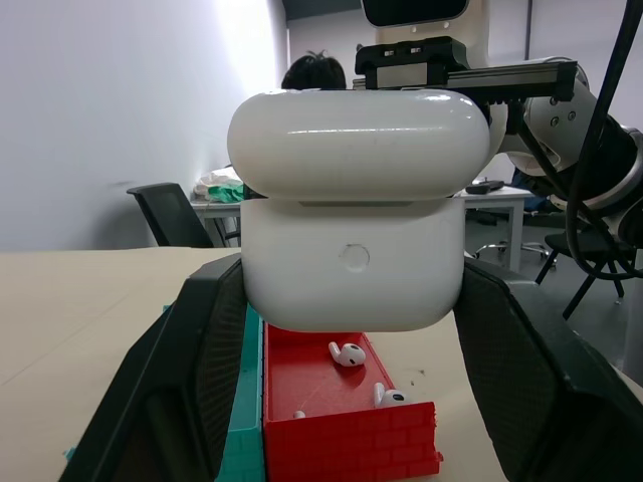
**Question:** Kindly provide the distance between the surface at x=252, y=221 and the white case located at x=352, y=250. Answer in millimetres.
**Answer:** 23mm

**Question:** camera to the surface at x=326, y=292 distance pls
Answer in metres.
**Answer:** 0.086m

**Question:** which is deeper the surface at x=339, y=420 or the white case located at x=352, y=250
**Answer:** The surface at x=339, y=420

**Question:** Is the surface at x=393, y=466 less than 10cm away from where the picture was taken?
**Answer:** No

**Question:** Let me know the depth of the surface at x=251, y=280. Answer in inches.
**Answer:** 3.5in

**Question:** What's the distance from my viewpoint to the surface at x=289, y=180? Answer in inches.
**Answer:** 3.0in

